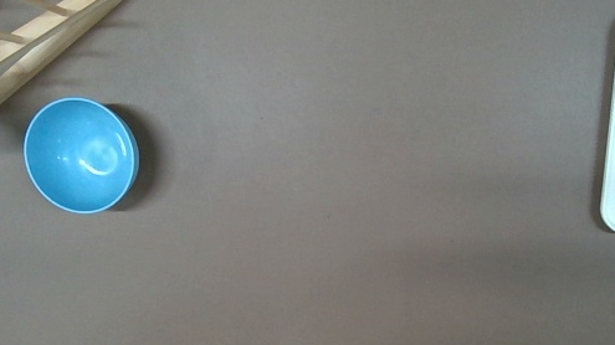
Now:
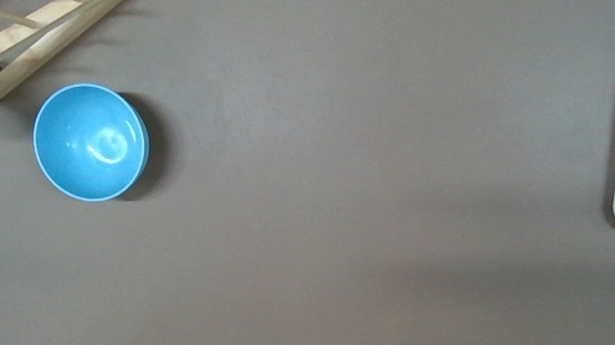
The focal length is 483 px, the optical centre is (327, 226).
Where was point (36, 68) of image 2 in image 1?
[25, 82]
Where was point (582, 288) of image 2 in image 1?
[570, 289]
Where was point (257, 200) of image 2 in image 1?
[248, 208]
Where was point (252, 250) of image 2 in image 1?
[244, 257]
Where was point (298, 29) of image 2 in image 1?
[284, 37]
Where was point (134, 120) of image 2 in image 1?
[123, 132]
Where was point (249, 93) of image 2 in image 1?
[237, 103]
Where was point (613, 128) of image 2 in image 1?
[599, 130]
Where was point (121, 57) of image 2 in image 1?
[109, 69]
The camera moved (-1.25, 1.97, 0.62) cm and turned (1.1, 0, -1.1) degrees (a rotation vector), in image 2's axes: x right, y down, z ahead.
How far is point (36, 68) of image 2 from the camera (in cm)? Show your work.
Same point in image 1: (25, 82)
Lens distortion: small
With the camera's turn undone = (25, 82) rotated by (-1.1, 0, 1.1) degrees = (29, 86)
Parallax in y = 86 − 68 = 18 px
Pixels from centre = 86 − 226 = -140 px
Depth = (focal length × move down − pixels from centre × move ahead) ÷ parallax = (483 × 1.97 − (-140) × 0.62) ÷ 18 = (951.51 − (-86.8)) ÷ 18 = 1038.31 ÷ 18 = 57.7 cm
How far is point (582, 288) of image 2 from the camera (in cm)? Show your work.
Same point in image 1: (570, 289)
Lens distortion: small
With the camera's turn undone = (570, 289) rotated by (-1.1, 0, 1.1) degrees = (569, 303)
Parallax in y = 303 − 288 = 15 px
Pixels from centre = 303 − 226 = 77 px
Depth = (focal length × move down − pixels from centre × move ahead) ÷ parallax = (483 × 1.97 − 77 × 0.62) ÷ 15 = (951.51 − 47.74) ÷ 15 = 903.77 ÷ 15 = 60.3 cm
